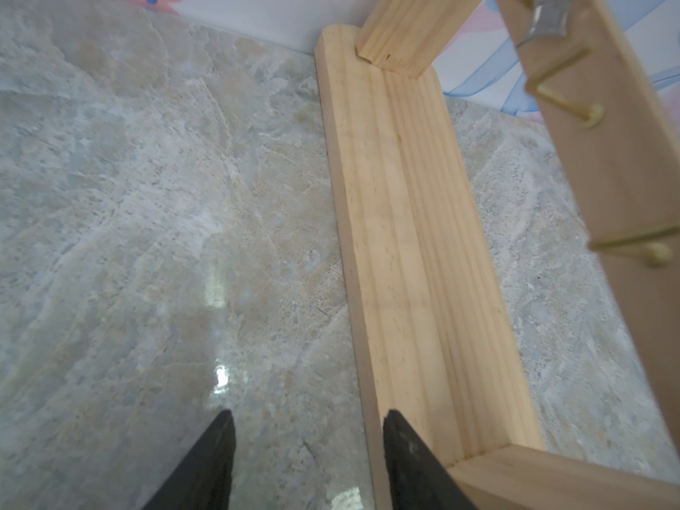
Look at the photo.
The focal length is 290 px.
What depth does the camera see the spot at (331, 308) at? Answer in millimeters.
It's roughly 131 millimeters from the lens.
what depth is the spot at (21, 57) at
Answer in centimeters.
10.2 centimeters, roughly.
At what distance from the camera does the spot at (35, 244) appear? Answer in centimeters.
8.7 centimeters from the camera.
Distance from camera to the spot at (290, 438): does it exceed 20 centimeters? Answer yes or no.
No
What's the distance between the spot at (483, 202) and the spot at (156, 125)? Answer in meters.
I get 0.203 meters.
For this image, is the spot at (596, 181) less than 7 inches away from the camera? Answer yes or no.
Yes
